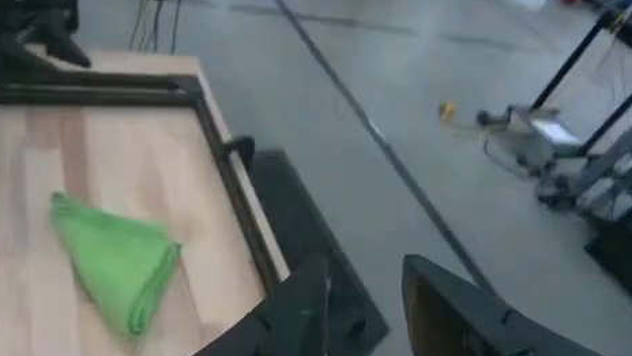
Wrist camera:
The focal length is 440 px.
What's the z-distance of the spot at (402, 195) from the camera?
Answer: around 7.3ft
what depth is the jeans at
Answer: not in frame
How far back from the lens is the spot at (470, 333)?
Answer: around 0.2ft
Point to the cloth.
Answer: (117, 261)
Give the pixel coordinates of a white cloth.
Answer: not in frame
